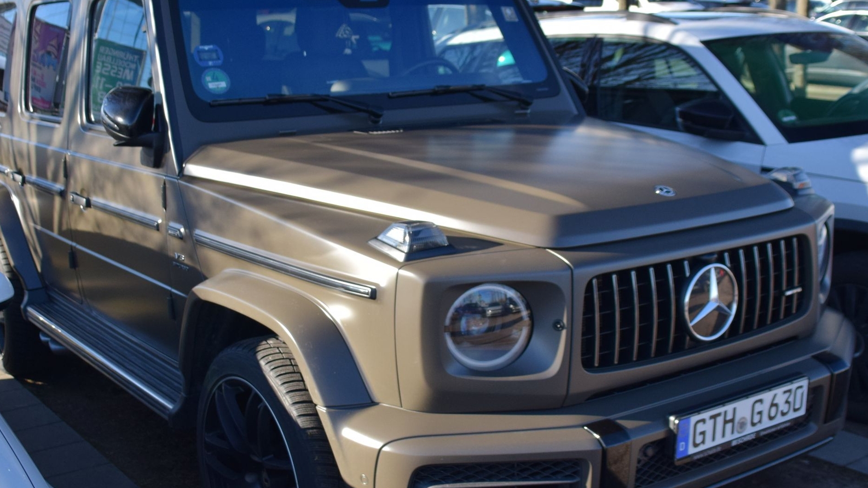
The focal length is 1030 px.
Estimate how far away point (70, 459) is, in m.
4.504
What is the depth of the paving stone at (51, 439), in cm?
476.2
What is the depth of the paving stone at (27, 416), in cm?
503.1
